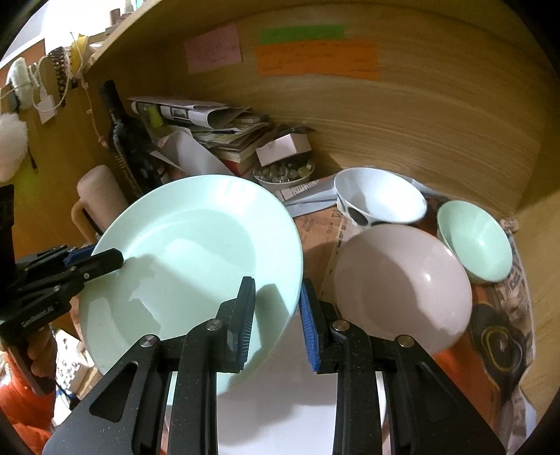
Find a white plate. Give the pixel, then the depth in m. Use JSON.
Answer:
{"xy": [298, 403], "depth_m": 0.152}

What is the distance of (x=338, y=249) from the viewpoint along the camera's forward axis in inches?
11.02

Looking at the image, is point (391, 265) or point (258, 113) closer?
point (391, 265)

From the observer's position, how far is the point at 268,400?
0.157 metres

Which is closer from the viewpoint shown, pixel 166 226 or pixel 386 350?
pixel 386 350

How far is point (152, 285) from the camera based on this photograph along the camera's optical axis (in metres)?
0.143

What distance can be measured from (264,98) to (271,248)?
1.105ft

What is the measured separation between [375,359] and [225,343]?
5.4 centimetres

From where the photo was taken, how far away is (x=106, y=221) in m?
0.328

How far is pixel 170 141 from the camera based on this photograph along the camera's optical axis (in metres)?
0.309

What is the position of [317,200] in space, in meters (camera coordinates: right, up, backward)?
(0.072, 0.051, -0.342)

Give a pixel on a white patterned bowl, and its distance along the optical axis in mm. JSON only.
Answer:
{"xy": [382, 196], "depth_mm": 330}

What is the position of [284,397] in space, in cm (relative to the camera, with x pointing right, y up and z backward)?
(1.0, -15.4, -15.8)

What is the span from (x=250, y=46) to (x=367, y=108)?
23.2cm

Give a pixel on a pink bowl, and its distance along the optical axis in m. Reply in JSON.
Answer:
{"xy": [399, 287], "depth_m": 0.224}

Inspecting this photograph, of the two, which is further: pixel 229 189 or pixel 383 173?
pixel 383 173

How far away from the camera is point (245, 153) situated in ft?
1.128

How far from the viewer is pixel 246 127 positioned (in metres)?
0.325

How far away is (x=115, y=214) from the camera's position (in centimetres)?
33.6

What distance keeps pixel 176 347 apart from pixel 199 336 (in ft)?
0.037

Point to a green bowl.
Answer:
[476,238]
